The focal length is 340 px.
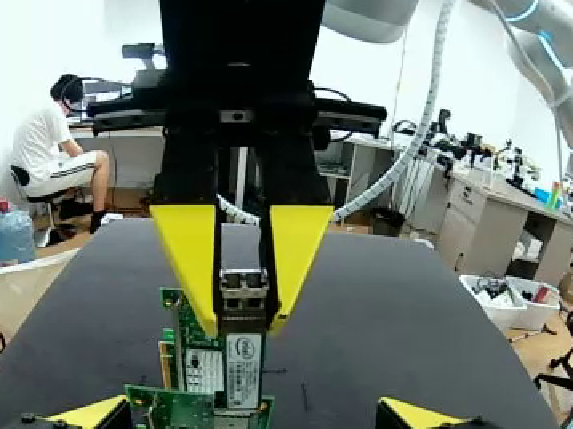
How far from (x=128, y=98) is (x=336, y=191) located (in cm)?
278.8

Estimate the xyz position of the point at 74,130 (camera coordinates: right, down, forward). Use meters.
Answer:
(-1.529, -0.701, 2.099)

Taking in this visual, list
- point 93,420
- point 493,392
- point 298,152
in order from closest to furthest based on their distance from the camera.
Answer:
1. point 93,420
2. point 298,152
3. point 493,392

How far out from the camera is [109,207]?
252.6cm

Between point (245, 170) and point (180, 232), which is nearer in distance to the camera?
point (180, 232)

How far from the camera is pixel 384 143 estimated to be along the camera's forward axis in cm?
254.5

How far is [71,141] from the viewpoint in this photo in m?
1.84

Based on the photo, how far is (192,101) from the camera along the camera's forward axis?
14.2cm

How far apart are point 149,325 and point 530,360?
206.8 cm

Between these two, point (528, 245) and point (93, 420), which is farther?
point (528, 245)

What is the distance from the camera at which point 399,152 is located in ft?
8.52

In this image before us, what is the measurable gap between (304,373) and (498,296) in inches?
72.59

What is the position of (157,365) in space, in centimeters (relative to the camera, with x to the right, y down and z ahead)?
(-13.3, 15.4, 30.4)

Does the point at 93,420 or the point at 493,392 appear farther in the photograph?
the point at 493,392

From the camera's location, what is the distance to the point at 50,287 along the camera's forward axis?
389mm

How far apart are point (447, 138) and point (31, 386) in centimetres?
228.6

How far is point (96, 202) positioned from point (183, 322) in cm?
232.6

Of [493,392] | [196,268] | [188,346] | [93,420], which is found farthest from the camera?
[493,392]

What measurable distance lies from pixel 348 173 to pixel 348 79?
0.88 m

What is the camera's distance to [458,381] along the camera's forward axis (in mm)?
335

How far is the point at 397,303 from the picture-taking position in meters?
0.48

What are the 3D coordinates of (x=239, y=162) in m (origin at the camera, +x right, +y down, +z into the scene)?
(-0.324, -0.371, 2.340)

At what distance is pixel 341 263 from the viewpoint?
0.57m
